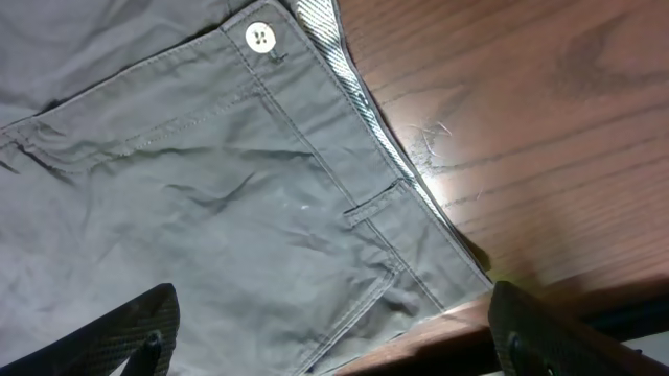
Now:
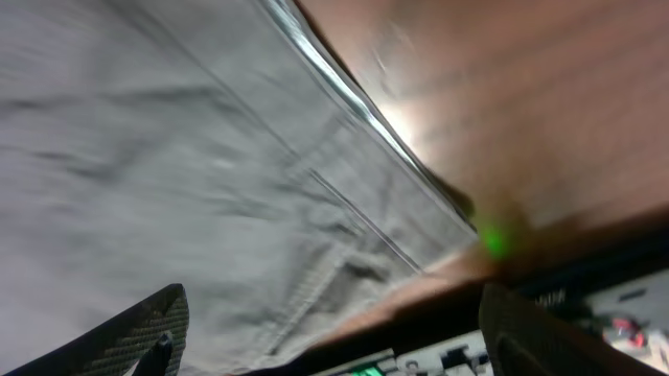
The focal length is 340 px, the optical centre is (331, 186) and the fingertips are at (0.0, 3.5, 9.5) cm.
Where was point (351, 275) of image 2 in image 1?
[386, 308]
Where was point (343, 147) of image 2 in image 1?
[393, 204]
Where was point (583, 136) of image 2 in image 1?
[584, 212]
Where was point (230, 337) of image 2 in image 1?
[277, 352]
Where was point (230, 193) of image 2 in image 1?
[303, 230]
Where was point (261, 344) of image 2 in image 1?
[302, 360]
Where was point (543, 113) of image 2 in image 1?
[552, 191]
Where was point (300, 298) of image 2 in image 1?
[341, 323]
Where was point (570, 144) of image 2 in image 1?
[572, 217]
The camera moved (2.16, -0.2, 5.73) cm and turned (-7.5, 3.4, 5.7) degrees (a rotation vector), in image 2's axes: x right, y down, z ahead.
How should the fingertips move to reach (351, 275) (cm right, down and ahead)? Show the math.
Match in image 1: (386, 308)
Lens distortion: small
Corrected for the turn = (386, 308) rotated by (7.5, -3.4, -5.7) degrees = (373, 254)
Shift in x = 373 - 351 = 22 px
Pixels from centre = 373 - 331 = 42 px
Depth = (focal length * move right - pixels from centre * move ahead) / shift = (340 * 2.16 - 42 * 5.73) / 22 = (734.4 - 240.66) / 22 = 493.74 / 22 = 22.4 cm
Right of the camera = (x - centre x) * depth / focal length = (351 - 331) * 22.4 / 340 = 1.3 cm
Down from the camera = (y - centre y) * depth / focal length = (275 - 186) * 22.4 / 340 = 5.9 cm
From the fingertips = (right, down, depth) - fingertips = (1.3, 5.9, 22.4) - (0.0, 3.5, 9.5) = (1.3, 2.4, 12.9) cm
If I closed now, would that point be between the fingertips? no
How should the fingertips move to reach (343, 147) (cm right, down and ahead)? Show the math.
Match in image 1: (393, 204)
Lens distortion: small
Corrected for the turn = (393, 204) rotated by (7.5, -3.4, -5.7) degrees = (372, 154)
Shift in x = 372 - 343 = 29 px
Pixels from centre = 372 - 331 = 41 px
Depth = (focal length * move right - pixels from centre * move ahead) / shift = (340 * 2.16 - 41 * 5.73) / 29 = (734.4 - 234.93) / 29 = 499.47 / 29 = 17.2 cm
Right of the camera = (x - centre x) * depth / focal length = (343 - 331) * 17.2 / 340 = 0.6 cm
Down from the camera = (y - centre y) * depth / focal length = (147 - 186) * 17.2 / 340 = -2.0 cm
From the fingertips = (right, down, depth) - fingertips = (0.6, -2.0, 17.2) - (0.0, 3.5, 9.5) = (0.6, -5.5, 7.7) cm
If I closed now, would that point be between the fingertips? no
